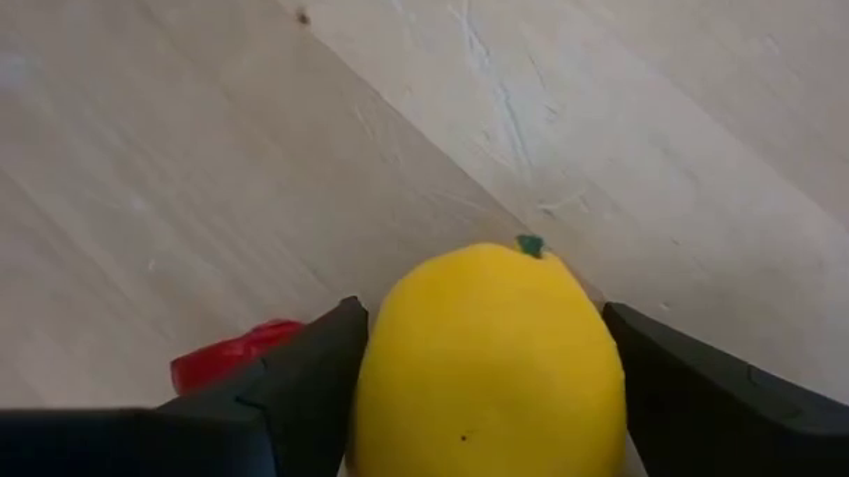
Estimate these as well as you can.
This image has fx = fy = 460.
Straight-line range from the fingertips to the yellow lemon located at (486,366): 3.5 centimetres.
